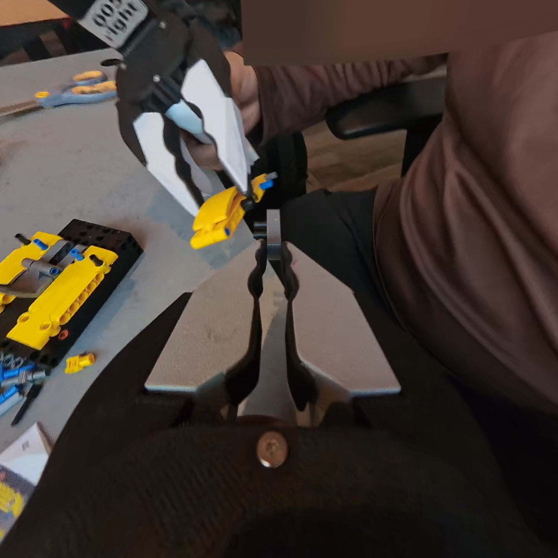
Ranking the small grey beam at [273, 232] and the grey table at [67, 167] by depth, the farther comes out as the grey table.
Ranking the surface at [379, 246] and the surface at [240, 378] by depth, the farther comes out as the surface at [379, 246].
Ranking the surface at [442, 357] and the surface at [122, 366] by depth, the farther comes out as the surface at [442, 357].
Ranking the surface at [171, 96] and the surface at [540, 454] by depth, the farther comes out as the surface at [540, 454].
